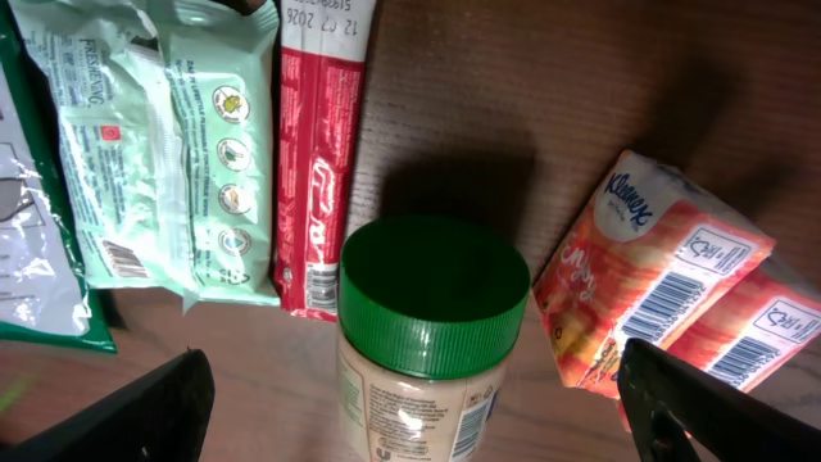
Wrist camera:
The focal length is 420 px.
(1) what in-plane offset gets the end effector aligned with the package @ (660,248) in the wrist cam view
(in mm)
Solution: Roughly 74 mm right and 16 mm up.
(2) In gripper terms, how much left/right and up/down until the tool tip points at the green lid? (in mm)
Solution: 8 mm right and 0 mm up, then it's aligned.
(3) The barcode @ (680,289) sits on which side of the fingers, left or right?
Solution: Confirmed: right.
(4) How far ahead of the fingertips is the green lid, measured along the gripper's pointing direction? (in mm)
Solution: 38 mm from the fingertips.
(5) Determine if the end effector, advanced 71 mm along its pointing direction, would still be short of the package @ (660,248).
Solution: nope
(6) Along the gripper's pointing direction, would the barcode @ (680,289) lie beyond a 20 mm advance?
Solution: yep
